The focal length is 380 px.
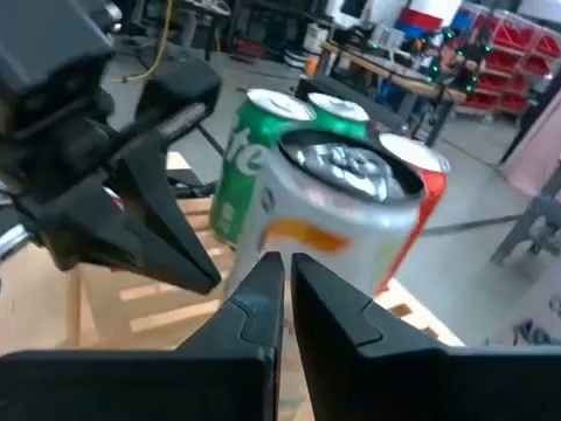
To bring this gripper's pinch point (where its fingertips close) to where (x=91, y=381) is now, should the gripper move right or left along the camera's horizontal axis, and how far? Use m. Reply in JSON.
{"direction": "left", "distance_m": 0.021}

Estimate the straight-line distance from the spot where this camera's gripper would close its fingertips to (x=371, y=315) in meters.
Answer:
0.042

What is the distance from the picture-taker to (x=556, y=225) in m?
2.411

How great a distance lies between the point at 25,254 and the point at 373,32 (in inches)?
138.49

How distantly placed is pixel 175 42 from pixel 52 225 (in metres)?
4.858

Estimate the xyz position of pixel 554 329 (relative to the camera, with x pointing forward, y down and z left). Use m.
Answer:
(0.202, 0.061, -0.140)

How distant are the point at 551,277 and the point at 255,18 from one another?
507.6cm

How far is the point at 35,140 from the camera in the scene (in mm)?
160

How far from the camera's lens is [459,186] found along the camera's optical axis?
3762mm

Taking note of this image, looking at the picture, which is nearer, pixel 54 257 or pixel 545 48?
pixel 54 257

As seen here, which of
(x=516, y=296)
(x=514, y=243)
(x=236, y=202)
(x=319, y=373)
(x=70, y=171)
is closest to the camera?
(x=319, y=373)

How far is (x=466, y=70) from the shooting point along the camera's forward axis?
10.891 feet

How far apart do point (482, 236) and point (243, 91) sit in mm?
2643

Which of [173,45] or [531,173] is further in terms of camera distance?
[173,45]

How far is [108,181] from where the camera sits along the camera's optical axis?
7.43 inches

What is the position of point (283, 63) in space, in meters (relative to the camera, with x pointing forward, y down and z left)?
(4.965, -1.925, -0.032)

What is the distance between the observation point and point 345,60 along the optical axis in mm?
3668

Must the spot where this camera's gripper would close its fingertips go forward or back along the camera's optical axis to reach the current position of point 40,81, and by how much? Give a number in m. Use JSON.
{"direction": "forward", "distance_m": 0.020}

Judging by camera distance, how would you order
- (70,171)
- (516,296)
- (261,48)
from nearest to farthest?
(70,171), (516,296), (261,48)

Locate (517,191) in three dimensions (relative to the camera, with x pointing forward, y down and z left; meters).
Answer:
(4.136, -0.207, -2.495)

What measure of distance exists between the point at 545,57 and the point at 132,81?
5106 millimetres

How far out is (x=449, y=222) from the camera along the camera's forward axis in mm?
2997

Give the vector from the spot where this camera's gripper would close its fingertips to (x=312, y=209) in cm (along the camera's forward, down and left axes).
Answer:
(0.0, -1.8, -0.5)

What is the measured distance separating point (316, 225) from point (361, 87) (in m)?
3.787

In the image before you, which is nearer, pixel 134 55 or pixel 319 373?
pixel 319 373

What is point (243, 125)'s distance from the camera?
10.78 inches

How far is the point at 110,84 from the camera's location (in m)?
3.306
